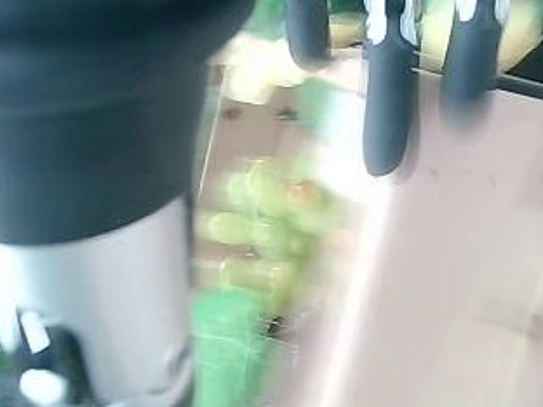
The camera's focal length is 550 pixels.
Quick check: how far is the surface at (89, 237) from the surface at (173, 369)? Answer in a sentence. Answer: The segment joining the surface at (89, 237) and the surface at (173, 369) has a length of 29 millimeters.
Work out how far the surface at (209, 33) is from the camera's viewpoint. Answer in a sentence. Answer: In this image, the depth of the surface at (209, 33) is roughly 60 millimeters.
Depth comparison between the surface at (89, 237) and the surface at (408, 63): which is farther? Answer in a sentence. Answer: Out of the surface at (89, 237) and the surface at (408, 63), the one further from the camera is the surface at (408, 63).
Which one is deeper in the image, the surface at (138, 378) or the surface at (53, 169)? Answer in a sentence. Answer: Measured from the camera, the farther of the surface at (53, 169) and the surface at (138, 378) is the surface at (138, 378).
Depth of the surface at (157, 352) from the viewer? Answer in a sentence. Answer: Measured from the camera, the surface at (157, 352) is 84 millimeters away.
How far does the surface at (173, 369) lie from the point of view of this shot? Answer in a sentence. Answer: In this image, the depth of the surface at (173, 369) is roughly 88 millimeters.
